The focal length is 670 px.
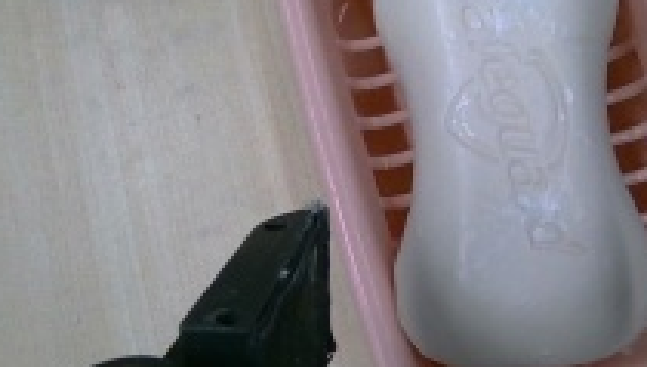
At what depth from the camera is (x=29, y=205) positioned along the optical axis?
18.8 centimetres

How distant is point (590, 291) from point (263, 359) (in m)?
0.068

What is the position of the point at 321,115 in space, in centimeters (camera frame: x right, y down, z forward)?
(0.0, -1.4, 14.2)

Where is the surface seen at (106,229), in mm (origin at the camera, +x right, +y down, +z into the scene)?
(-55, 12, 183)

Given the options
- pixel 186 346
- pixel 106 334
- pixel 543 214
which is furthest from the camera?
pixel 106 334

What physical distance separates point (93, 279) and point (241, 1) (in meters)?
0.082

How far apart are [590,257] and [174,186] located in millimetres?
109

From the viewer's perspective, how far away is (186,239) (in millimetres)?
178

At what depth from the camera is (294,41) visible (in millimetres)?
147

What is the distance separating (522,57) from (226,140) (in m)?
0.086

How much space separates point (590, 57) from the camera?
0.120 m

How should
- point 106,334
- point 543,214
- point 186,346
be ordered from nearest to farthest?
point 186,346
point 543,214
point 106,334

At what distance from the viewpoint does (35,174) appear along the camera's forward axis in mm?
189

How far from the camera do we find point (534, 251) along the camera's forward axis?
11.5cm

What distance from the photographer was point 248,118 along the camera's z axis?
7.10 inches

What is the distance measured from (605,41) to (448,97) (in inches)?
1.29

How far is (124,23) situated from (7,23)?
3.3 cm

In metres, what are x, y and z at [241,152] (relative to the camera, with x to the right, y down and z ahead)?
(-0.020, -0.008, 0.179)

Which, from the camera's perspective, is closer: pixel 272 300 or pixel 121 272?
pixel 272 300

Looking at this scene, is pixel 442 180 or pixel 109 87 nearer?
pixel 442 180

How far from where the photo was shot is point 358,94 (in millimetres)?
153

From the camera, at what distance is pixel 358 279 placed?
0.449 feet

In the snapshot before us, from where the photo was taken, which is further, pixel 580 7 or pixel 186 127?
pixel 186 127
